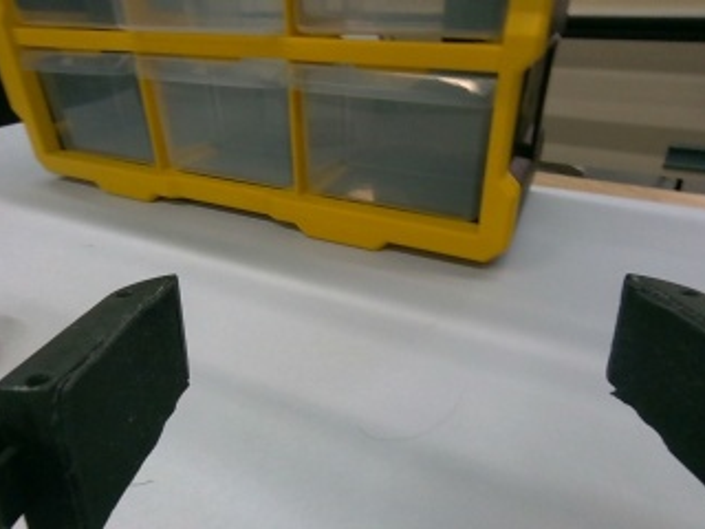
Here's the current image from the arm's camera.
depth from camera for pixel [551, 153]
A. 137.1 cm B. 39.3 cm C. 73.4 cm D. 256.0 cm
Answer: A.
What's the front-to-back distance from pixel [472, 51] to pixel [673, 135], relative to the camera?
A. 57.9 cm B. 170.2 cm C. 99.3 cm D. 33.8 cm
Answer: C.
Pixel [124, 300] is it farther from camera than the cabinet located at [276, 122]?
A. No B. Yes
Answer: A.
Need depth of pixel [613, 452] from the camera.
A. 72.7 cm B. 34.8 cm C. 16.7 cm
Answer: C.
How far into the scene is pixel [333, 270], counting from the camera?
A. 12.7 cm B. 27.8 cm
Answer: B.
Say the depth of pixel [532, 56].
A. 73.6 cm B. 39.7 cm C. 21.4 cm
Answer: C.
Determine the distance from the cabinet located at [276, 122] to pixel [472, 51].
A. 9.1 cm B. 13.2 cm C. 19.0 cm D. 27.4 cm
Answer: B.
